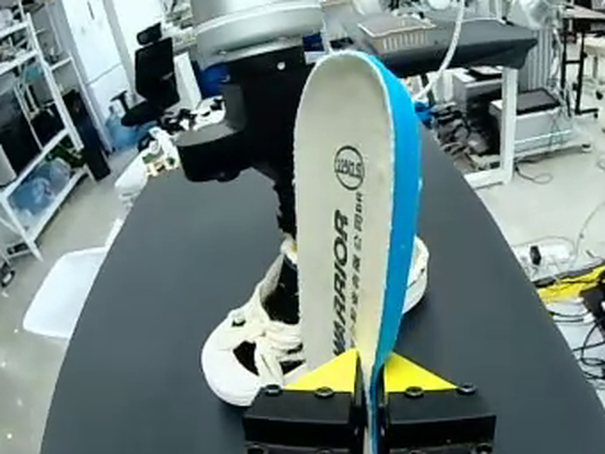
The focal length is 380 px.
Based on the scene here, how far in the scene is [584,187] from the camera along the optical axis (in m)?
1.50

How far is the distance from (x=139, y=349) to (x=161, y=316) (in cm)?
6.3

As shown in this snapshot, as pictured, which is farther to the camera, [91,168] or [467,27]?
[91,168]

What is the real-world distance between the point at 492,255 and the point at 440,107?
1.97m

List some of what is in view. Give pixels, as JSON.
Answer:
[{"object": "insole", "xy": [349, 202]}]

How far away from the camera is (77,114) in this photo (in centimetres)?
319.4

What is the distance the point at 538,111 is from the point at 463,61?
0.65 m

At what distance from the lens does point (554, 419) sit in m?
0.26

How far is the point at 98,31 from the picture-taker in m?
3.42

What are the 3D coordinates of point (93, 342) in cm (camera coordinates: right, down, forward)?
(-34.5, 18.3, 52.1)

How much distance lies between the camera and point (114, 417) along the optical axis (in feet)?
1.32

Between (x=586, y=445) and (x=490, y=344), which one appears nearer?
(x=586, y=445)

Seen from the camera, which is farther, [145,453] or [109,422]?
[109,422]

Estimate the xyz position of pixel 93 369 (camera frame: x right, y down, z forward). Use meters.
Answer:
(-0.324, 0.210, 0.476)

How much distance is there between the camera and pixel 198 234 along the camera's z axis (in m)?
0.66

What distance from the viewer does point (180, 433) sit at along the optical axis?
1.206ft

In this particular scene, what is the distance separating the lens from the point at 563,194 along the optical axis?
1502mm

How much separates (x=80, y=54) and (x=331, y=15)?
2.86 meters
